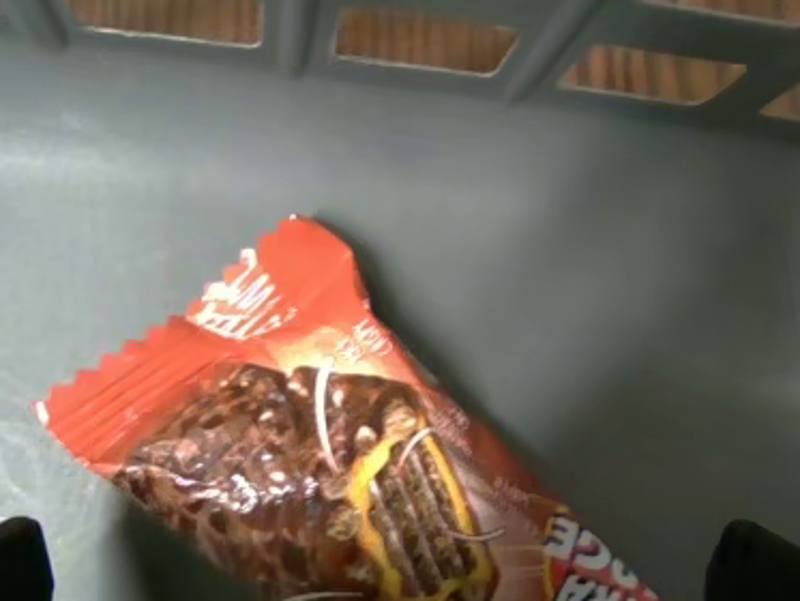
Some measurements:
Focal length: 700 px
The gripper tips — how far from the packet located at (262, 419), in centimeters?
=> 2.5 cm
